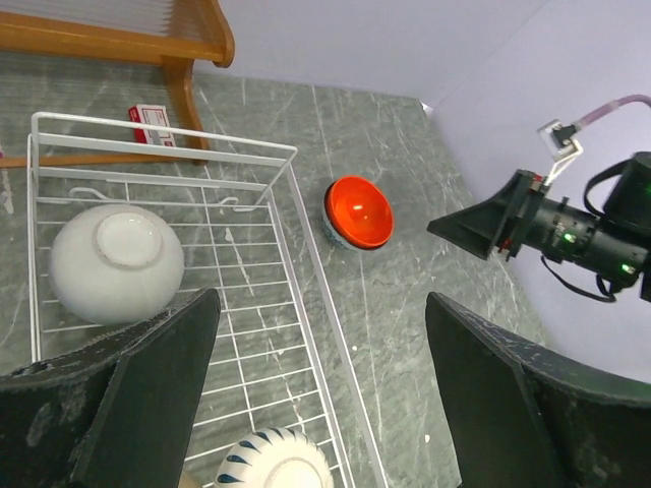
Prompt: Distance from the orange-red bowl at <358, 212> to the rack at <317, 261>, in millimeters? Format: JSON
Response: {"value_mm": 153}

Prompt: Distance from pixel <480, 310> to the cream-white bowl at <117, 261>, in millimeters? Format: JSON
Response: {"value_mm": 622}

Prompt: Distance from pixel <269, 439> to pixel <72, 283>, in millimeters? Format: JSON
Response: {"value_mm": 216}

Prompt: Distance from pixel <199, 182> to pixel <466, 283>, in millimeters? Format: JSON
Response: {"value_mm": 516}

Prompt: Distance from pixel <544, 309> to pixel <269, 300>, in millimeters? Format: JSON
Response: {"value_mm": 655}

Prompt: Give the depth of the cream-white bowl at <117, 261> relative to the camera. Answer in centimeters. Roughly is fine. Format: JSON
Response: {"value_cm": 33}

